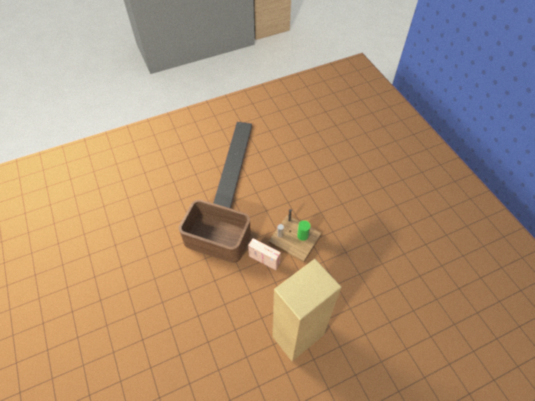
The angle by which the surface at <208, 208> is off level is 89 degrees.
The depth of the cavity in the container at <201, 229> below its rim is 0.045 m.
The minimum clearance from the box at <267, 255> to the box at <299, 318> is 0.082 m.
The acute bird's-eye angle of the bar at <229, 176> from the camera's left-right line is 80 degrees.
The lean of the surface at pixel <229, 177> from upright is 90 degrees.
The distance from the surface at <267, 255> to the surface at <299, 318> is 0.212 m.
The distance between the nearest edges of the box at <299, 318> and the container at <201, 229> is 0.132 m.
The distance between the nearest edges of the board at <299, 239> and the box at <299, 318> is 0.083 m.
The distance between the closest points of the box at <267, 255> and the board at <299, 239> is 0.021 m.
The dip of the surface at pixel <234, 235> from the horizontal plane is 0 degrees.
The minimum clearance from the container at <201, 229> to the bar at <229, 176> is 0.013 m.
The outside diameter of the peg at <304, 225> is 0.020 m.
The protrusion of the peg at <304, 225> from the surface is 0.034 m.
